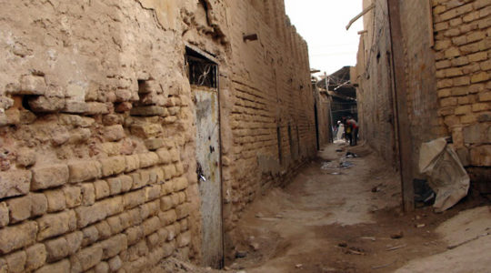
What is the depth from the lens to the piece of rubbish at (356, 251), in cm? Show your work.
Edge pixels: (345, 249), (365, 253)
True span across the view ≈ 24.6 cm
Span in pixels = √((365 − 345)² + (253 − 249)²) = 20 px
Focal length ≈ 370 px
Depth = focal length × true span / span in pixels = 370 × 24.6 / 20 = 455.1 cm
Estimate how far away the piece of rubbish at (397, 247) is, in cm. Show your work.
Edge pixels: (386, 250), (406, 245)
True span across the view ≈ 25.6 cm
Span in pixels = √((406 − 386)² + (250 − 245)²) = 21 px
Depth = focal length × true span / span in pixels = 370 × 25.6 / 21 = 451.0 cm
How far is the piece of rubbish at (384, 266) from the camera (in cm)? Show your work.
Edge pixels: (371, 268), (394, 263)
True span across the view ≈ 25.0 cm
Span in pixels = √((394 − 371)² + (268 − 263)²) = 24 px
Depth = focal length × true span / span in pixels = 370 × 25.0 / 24 = 385.4 cm
